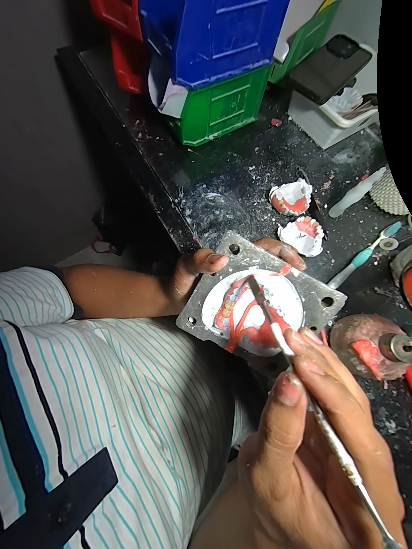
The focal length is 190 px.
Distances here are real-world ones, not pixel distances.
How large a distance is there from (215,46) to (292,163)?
203 millimetres

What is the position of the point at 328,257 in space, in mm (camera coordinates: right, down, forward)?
(195, -27, 302)

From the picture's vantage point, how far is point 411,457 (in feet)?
0.768

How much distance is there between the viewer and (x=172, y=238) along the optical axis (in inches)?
12.04

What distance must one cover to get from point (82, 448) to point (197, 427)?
0.133 m

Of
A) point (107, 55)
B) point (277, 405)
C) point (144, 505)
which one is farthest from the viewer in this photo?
point (107, 55)

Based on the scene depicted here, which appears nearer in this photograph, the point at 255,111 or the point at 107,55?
the point at 255,111

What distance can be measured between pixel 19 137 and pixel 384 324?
0.931 m

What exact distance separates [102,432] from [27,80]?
71.7 centimetres

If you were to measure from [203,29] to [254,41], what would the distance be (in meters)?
0.086

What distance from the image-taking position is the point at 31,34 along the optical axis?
38.1cm

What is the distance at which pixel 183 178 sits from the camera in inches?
13.11

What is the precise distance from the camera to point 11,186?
0.671 meters

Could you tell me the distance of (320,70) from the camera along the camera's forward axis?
1.062ft

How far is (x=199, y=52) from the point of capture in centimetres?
23.6

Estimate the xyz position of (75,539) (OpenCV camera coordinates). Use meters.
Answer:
(-0.090, 0.181, 0.130)

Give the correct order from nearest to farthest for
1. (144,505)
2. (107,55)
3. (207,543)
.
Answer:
(144,505), (207,543), (107,55)

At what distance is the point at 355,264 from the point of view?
0.290m

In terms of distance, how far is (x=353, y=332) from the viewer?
23.2 centimetres

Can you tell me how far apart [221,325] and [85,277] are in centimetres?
24.3

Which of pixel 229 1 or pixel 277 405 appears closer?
pixel 277 405

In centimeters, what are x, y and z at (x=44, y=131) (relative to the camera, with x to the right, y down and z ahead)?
(-45.9, -40.8, 54.1)

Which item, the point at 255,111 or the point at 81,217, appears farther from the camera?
the point at 81,217
